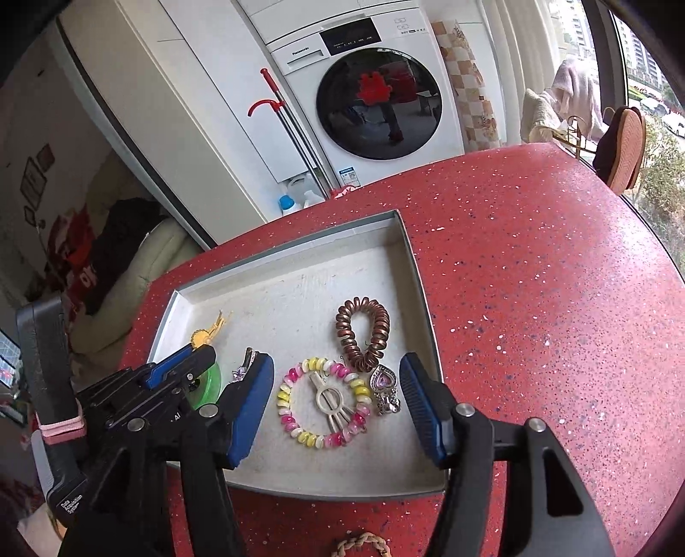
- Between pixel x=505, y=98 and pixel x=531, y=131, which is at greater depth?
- pixel x=505, y=98
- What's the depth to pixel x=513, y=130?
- around 708 millimeters
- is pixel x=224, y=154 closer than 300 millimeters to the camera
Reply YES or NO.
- NO
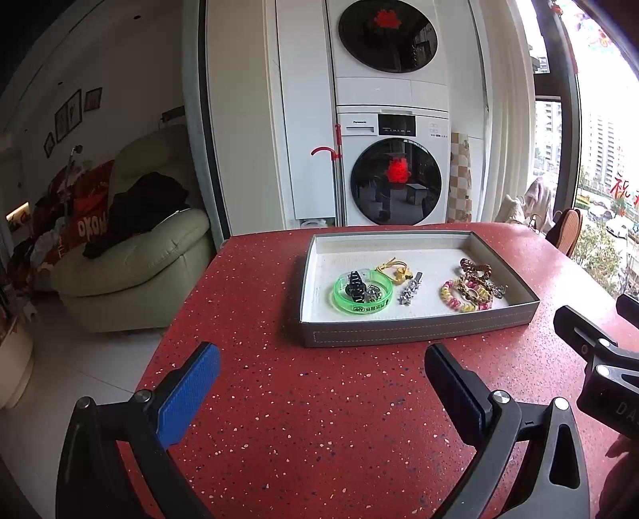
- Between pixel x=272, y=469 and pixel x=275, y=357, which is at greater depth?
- pixel x=275, y=357
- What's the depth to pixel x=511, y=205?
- around 727 millimeters
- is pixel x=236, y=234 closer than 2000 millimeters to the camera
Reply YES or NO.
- YES
